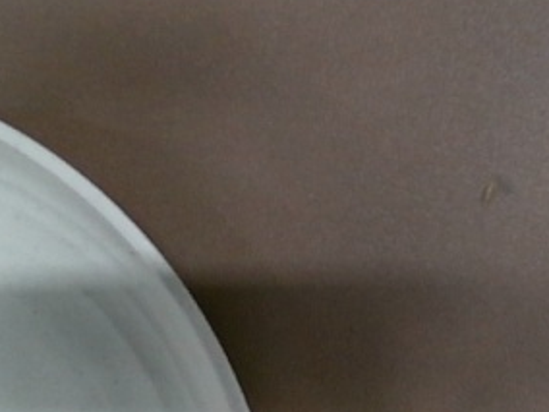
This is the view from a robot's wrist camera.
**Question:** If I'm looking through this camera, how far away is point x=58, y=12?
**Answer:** 17.4 centimetres

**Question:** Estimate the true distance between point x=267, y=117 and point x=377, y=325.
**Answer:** 5.0 centimetres

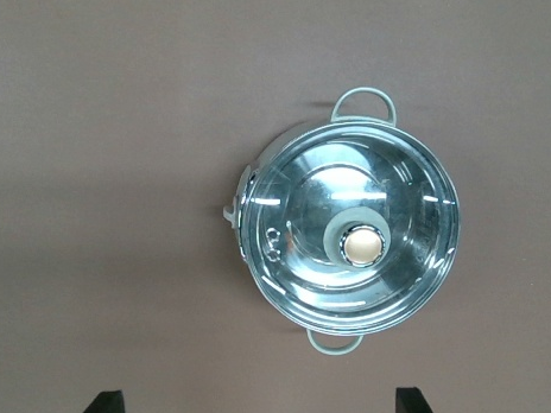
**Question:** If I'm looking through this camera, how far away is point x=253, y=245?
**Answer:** 51.6 centimetres

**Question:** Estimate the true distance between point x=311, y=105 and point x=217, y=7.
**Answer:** 16.6 centimetres

